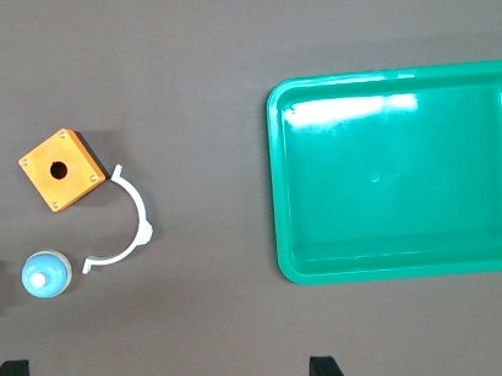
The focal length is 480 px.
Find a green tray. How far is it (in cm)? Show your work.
Position in the image: (407, 174)
Opposite edges: (398, 69), (414, 277)
Size in the image = sqrt((414 - 398)**2 + (277 - 69)**2) = 209 px
Physical size ~ 26.4 cm
Depth = focal length * physical size / size in the image = 480 * 26.4 / 209 = 60.6 cm
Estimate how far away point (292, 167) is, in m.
0.626
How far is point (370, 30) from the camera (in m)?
0.609
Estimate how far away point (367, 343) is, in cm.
64.1
